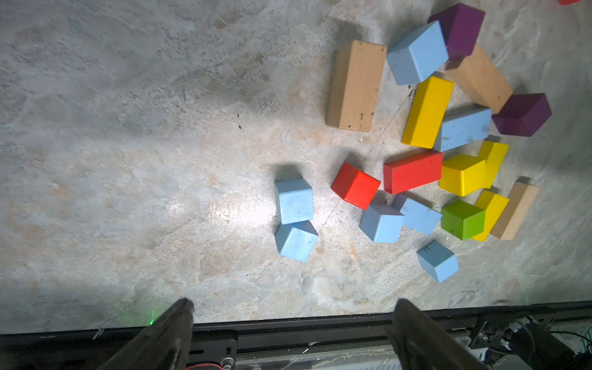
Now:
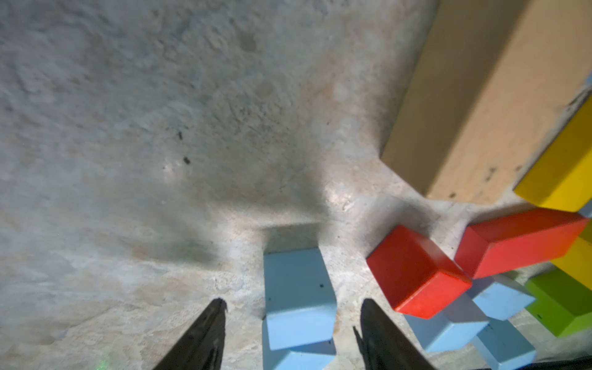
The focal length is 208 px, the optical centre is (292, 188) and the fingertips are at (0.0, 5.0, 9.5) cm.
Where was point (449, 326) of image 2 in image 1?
[380, 217]
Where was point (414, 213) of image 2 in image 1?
[351, 156]
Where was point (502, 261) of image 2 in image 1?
[404, 181]
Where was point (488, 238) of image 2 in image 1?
[391, 166]
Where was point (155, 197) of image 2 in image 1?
[225, 145]
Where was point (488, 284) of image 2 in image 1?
[404, 200]
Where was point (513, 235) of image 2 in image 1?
[404, 163]
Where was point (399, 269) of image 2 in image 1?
[344, 180]
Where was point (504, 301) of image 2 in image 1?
[421, 216]
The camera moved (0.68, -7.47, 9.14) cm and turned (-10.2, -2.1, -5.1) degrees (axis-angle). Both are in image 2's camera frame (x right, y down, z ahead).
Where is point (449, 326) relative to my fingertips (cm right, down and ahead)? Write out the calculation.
Same point in image 1: (380, 217)
Lens distortion: small
Corrected for the turn = (380, 217) rotated by (10.2, 2.1, 5.1) degrees = (387, 188)
Shift in y = 188 − 326 = -138 px
Pixels from centre = 188 − 188 = 0 px
Depth = (focal length × move down − pixels from centre × move ahead) ÷ shift = (208 × (-7.47) − 0 × 9.14) ÷ (-138) = (-1553.76 − 0) ÷ (-138) = -1553.76 ÷ (-138) = 11.3 cm
Right of the camera ≈ 8.6 cm
Down from the camera ≈ 7.1 cm
Offset = (right, down, depth) − fingertips = (8.6, 7.1, 11.3) − (0.0, 5.0, 9.5) = (8.6, 2.1, 1.8) cm
Between the fingers? no
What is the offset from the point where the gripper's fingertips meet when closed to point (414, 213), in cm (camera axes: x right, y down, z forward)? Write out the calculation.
Same point in image 1: (351, 156)
Lens distortion: small
Corrected for the turn = (351, 156) rotated by (10.2, 2.1, 5.1) degrees = (367, 122)
Shift in y = 122 − 213 = -91 px
Pixels from centre = 122 − 188 = -66 px
Depth = (focal length × move down − pixels from centre × move ahead) ÷ shift = (208 × (-7.47) − (-66) × 9.14) ÷ (-91) = (-1553.76 − (-603.24)) ÷ (-91) = -950.52 ÷ (-91) = 10.4 cm
Right of the camera = (x − centre x) × depth ÷ focal length = (414 − 292) × 10.4 ÷ 208 = 6.1 cm
Down from the camera = (y − centre y) × depth ÷ focal length = (213 − 188) × 10.4 ÷ 208 = 1.2 cm
Offset = (right, down, depth) − fingertips = (6.1, 1.2, 10.4) − (0.0, 5.0, 9.5) = (6.1, -3.8, 0.9) cm
Between the fingers? no
